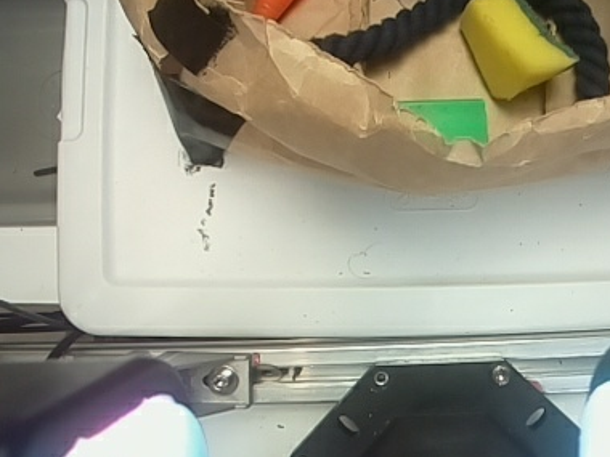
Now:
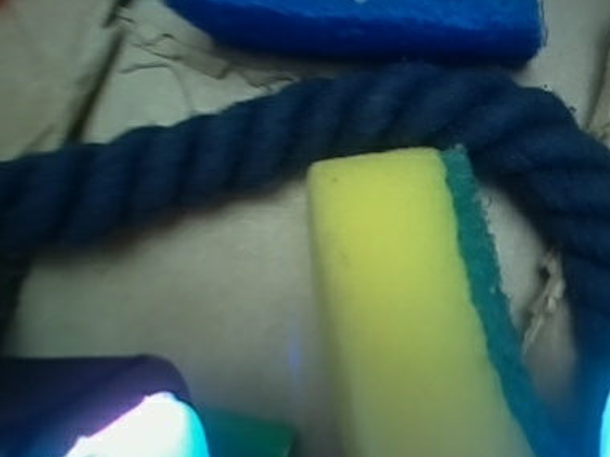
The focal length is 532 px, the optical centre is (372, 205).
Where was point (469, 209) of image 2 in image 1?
[521, 0]
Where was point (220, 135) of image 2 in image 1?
[429, 5]
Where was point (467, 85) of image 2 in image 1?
out of view
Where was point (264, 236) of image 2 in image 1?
[448, 41]
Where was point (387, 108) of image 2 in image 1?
out of view
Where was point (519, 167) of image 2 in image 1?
out of view
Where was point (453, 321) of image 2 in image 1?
[529, 24]
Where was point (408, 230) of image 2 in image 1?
[506, 8]
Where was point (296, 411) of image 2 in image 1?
[479, 95]
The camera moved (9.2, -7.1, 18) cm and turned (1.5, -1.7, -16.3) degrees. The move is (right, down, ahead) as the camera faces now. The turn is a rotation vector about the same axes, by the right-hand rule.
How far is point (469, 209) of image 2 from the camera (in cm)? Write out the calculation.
In image 1: (521, 0)
Lens distortion: small
Without the rotation = (521, 0) rotated by (-1.5, 1.7, 16.3) degrees = (587, 66)
Parallax in y = 66 − 209 = -143 px
Pixels from centre = 66 − 205 = -139 px
Depth = (focal length × move down − pixels from centre × move ahead) / parallax = (532 × (-7.1) − (-139) × 18) / (-143) = (-3777.2 − (-2502)) / (-143) = -1275.2 / (-143) = 8.9 cm
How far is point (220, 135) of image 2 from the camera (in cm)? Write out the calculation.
In image 1: (429, 5)
Lens distortion: small
Without the rotation = (429, 5) rotated by (-1.5, 1.7, 16.3) degrees = (496, 46)
Parallax in x = 496 − 220 = 276 px
Pixels from centre = 496 − 372 = 124 px
Depth = (focal length × move right − pixels from centre × move ahead) / parallax = (532 × 9.2 − 124 × 18) / 276 = (4894.4 − 2232) / 276 = 2662.4 / 276 = 9.6 cm
